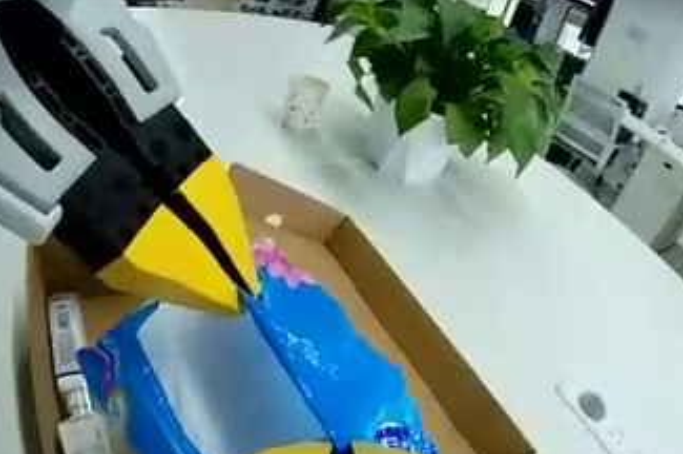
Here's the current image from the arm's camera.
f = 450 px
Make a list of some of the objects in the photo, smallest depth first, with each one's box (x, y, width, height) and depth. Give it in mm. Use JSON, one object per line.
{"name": "paper cup", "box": [284, 76, 46, 54], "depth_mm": 721}
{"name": "white office chair", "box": [553, 82, 73, 99], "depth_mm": 2768}

